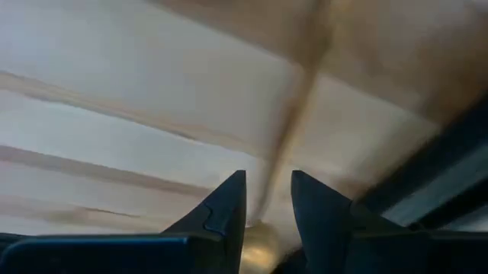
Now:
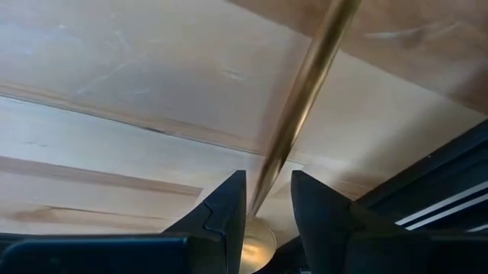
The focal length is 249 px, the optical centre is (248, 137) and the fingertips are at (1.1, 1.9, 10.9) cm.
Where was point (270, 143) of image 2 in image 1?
[272, 150]
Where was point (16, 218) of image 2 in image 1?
[53, 219]
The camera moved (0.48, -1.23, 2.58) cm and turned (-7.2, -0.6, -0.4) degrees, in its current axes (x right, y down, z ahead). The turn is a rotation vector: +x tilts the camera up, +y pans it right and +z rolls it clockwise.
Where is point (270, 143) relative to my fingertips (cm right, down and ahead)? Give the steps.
Match in image 1: (272, 150)
Lens distortion: small
Without the rotation = (272, 150) rotated by (7.2, 0.6, 0.4) degrees = (275, 119)
Parallax in y = 119 - 143 = -24 px
Pixels from centre = 119 - 137 = -18 px
Depth = (focal length × move down - pixels from centre × move ahead) / parallax = (249 × (-1.23) - (-18) × 2.58) / (-24) = (-306.27 - (-46.44)) / (-24) = -259.83 / (-24) = 10.8 cm
Right of the camera = (x - centre x) × depth / focal length = (270 - 248) × 10.8 / 249 = 1.0 cm
Down from the camera = (y - centre y) × depth / focal length = (143 - 137) × 10.8 / 249 = 0.3 cm
Offset = (right, down, depth) - fingertips = (1.0, 0.3, 10.8) - (1.1, 1.9, 10.9) = (-0.1, -1.6, -0.1) cm
Between the fingers? maybe
